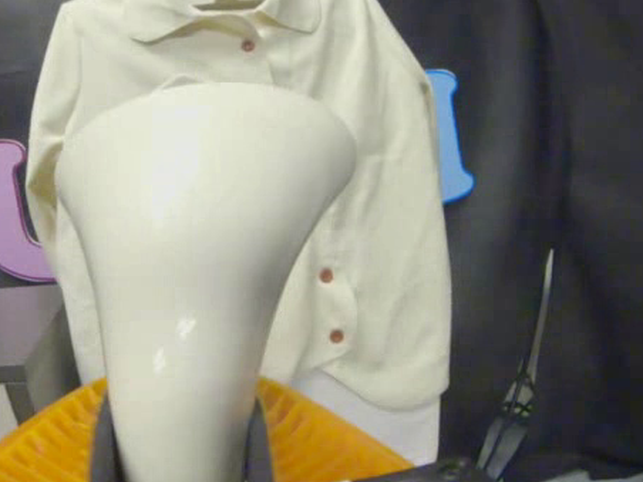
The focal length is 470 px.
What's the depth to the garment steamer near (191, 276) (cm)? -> The garment steamer near (191, 276) has a depth from the camera of 10.8 cm.
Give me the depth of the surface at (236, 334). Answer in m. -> From the lens, the surface at (236, 334) is about 0.113 m away.
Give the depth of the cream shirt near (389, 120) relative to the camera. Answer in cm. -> Relative to the camera, the cream shirt near (389, 120) sits at a depth of 46.6 cm.
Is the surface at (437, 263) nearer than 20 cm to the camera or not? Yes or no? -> no
